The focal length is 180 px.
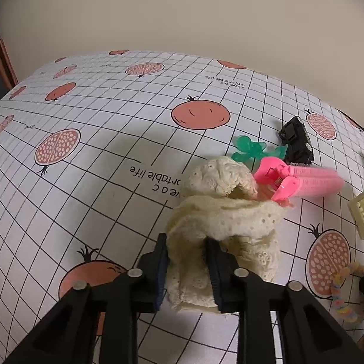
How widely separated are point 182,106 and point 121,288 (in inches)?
8.13

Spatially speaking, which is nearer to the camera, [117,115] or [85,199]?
[85,199]

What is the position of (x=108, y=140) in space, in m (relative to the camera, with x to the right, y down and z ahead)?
(-0.080, -0.046, 0.184)

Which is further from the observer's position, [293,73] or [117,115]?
[293,73]

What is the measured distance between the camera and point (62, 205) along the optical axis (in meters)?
0.142

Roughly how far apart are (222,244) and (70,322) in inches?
3.55

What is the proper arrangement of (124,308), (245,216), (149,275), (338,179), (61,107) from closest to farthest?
(124,308) → (149,275) → (245,216) → (338,179) → (61,107)

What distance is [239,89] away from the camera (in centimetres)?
24.7

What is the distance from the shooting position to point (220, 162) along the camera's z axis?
0.403 feet

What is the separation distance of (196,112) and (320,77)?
1.129 ft

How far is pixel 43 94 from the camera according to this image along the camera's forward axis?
276mm

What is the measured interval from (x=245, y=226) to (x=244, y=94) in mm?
221

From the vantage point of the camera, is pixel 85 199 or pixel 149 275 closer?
pixel 149 275

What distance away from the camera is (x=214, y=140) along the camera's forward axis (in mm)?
183

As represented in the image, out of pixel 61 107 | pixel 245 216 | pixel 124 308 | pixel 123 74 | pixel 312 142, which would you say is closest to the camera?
pixel 124 308

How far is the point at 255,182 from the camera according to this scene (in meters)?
0.119

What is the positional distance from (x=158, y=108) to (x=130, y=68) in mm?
169

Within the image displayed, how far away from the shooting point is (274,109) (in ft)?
0.731

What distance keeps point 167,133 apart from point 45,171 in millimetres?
147

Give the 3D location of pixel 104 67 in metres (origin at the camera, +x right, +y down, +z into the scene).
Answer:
(-0.169, -0.252, 0.311)

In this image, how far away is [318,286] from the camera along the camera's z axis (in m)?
0.102

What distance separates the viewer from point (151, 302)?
0.201ft

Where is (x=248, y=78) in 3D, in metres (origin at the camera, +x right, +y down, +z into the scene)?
(0.118, -0.189, 0.274)
